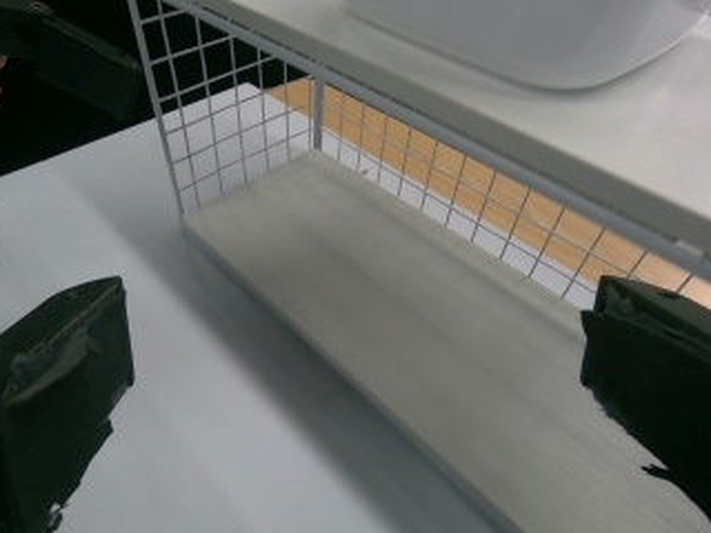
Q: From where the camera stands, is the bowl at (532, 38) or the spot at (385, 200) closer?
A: The bowl at (532, 38)
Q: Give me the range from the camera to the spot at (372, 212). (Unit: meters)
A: Roughly 0.40 m
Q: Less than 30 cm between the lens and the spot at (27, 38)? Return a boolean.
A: True
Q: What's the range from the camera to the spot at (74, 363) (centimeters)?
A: Roughly 7 cm
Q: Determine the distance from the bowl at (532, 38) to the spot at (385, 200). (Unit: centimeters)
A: Roughly 27 cm
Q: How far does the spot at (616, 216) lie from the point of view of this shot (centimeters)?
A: Roughly 13 cm
